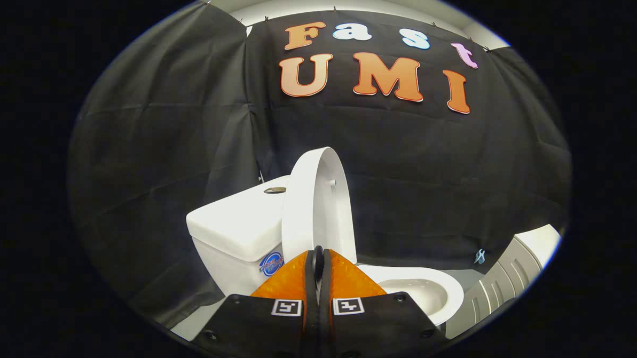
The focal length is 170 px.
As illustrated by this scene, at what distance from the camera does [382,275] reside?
1.442 feet

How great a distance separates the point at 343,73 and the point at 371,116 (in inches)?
13.39

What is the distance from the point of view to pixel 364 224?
1023mm

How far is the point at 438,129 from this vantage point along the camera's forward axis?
77.1 centimetres

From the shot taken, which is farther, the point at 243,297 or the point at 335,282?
the point at 335,282

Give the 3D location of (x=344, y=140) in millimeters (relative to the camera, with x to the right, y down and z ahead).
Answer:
(144, -247, 937)

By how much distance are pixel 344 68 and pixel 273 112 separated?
54.4 centimetres

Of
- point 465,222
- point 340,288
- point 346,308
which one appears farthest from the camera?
point 465,222

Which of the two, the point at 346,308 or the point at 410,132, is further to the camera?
the point at 410,132

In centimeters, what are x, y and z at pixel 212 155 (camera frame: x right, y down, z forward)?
(-58.8, -15.3, 83.5)

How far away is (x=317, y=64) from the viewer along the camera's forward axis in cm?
83.6

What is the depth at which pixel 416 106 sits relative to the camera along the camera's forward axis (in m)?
0.78

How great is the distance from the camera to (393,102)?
2.635ft

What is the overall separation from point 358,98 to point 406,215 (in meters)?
0.82

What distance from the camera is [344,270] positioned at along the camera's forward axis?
0.350 feet

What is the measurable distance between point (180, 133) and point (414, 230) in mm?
1448

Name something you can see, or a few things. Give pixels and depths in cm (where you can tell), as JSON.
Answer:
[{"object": "white toilet lid", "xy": [314, 202]}, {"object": "white tank", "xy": [234, 226], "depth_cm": 19.4}, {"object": "pale floor", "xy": [197, 325]}, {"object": "flush button", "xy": [275, 190]}]

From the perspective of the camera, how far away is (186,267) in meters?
0.65
